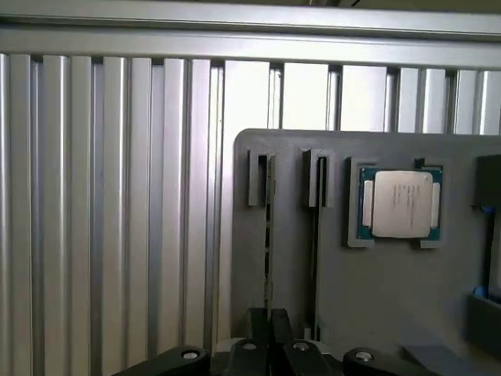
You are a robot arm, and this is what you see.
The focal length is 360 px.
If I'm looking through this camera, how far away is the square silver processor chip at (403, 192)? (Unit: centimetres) 22 centimetres
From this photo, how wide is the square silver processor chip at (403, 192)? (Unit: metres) 0.04 metres
